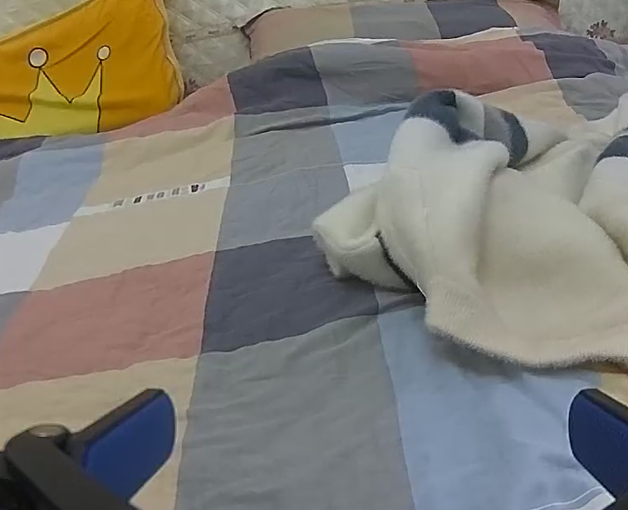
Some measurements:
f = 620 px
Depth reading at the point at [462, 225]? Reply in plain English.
Maybe 45.8 cm.

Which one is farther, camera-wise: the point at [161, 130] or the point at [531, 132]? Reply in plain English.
The point at [161, 130] lies farther out.

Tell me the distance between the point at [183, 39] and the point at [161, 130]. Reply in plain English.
35.7 cm

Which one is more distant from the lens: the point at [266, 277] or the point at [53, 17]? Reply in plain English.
The more distant is the point at [53, 17].

